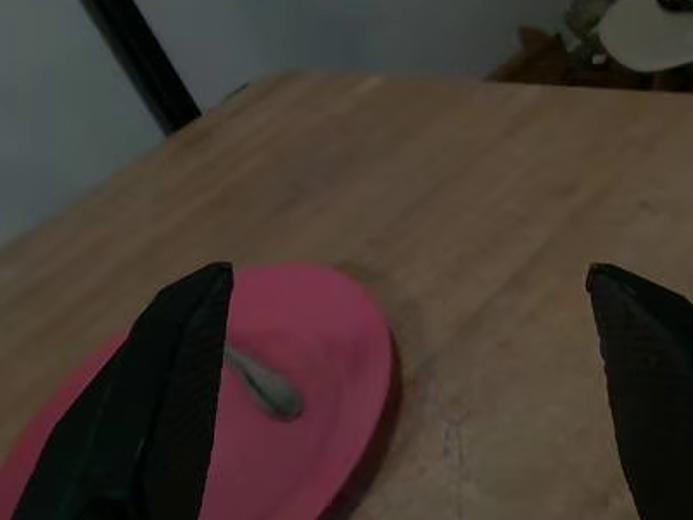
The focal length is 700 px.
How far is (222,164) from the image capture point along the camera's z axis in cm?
62.0

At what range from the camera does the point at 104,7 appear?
3.485 ft

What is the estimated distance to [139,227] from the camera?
23.23 inches

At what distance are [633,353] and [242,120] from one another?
0.636 meters

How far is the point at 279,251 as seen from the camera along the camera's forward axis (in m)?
0.446

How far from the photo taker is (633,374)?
0.095 meters

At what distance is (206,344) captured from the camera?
92 millimetres

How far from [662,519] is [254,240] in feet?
1.315

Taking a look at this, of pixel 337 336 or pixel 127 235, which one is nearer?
pixel 337 336

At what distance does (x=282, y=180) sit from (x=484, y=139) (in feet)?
0.546

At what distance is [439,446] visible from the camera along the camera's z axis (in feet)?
0.862

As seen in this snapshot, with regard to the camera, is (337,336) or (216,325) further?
(337,336)

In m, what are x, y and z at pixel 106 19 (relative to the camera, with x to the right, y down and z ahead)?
(-0.382, -0.381, 1.073)

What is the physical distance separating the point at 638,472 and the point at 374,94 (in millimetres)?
524

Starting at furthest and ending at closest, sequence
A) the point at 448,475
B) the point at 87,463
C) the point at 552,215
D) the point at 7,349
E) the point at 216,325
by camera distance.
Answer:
the point at 7,349 → the point at 552,215 → the point at 448,475 → the point at 216,325 → the point at 87,463

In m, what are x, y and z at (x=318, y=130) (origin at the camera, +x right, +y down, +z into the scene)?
(-0.024, -0.109, 0.583)

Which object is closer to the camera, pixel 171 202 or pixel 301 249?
pixel 301 249

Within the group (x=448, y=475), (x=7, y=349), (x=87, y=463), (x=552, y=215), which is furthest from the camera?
(x=7, y=349)

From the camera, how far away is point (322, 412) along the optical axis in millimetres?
297

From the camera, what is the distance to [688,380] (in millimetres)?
80

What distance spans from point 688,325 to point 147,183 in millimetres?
629

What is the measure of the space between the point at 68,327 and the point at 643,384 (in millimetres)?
469

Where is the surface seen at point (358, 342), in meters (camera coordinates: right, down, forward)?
(0.005, 0.036, 0.317)
